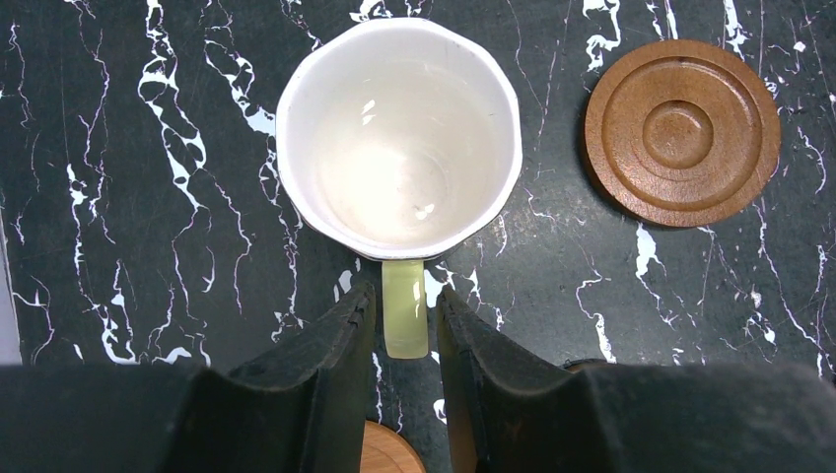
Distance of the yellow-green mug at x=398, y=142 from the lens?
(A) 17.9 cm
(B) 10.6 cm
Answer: A
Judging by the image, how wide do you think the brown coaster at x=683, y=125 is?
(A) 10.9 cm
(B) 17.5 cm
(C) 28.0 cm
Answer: A
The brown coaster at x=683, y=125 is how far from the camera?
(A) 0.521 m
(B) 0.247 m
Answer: B
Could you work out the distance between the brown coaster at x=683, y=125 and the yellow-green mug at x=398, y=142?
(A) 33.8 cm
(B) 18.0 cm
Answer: B
